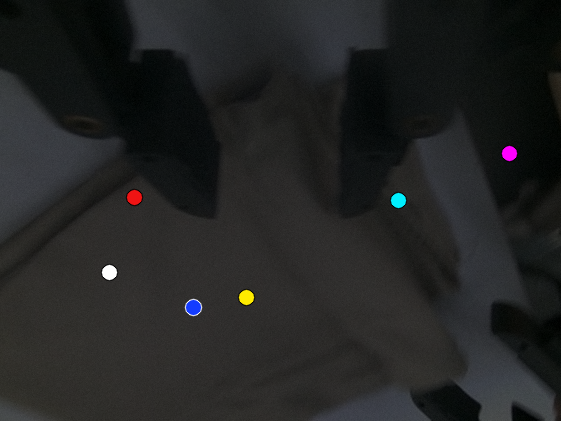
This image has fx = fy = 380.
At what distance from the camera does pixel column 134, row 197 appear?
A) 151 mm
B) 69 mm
A) 151 mm
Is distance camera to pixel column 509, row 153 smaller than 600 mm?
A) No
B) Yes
B) Yes
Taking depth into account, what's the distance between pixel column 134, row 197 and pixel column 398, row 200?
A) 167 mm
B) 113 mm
B) 113 mm
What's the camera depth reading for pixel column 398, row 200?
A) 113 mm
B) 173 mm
B) 173 mm
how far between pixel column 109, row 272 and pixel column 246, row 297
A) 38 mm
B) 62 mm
B) 62 mm
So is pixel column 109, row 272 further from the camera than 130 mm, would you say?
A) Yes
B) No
A) Yes
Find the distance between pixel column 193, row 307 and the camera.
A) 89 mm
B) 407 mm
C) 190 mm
C) 190 mm
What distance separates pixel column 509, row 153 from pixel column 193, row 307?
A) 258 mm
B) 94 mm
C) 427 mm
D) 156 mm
A) 258 mm
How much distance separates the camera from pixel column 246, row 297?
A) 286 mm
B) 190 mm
B) 190 mm
